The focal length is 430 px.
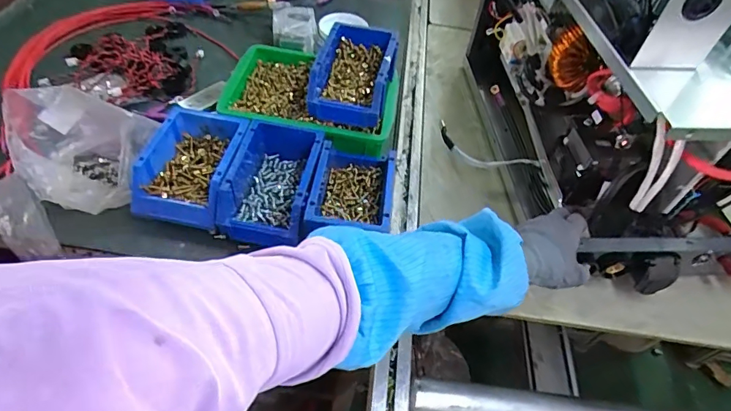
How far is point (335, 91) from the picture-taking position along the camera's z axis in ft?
2.090

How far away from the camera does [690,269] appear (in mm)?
587

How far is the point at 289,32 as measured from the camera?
767 millimetres

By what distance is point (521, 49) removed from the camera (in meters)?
0.679

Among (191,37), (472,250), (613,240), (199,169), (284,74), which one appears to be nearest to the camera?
(472,250)

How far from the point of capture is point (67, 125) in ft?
1.804

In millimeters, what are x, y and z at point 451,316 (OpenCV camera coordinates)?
(77, 100, 391)

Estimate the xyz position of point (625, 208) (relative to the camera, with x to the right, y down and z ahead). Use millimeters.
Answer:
(323, 4, 539)

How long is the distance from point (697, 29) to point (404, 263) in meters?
0.330

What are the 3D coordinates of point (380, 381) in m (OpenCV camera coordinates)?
(0.017, 0.199, 0.490)

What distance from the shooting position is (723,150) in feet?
1.593

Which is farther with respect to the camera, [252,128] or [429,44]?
[429,44]

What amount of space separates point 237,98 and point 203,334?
51.7 centimetres

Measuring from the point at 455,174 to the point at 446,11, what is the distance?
595 mm

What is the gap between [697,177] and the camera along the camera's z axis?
0.524 metres

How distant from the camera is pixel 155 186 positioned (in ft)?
1.793

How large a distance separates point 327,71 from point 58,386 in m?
0.565

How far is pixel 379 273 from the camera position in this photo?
1.101ft

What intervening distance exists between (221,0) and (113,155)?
49.3 cm

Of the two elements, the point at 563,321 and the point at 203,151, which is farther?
the point at 203,151

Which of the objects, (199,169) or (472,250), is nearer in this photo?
(472,250)

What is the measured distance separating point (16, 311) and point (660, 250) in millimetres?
604

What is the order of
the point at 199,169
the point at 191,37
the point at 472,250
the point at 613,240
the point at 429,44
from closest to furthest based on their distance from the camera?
the point at 472,250, the point at 613,240, the point at 199,169, the point at 191,37, the point at 429,44
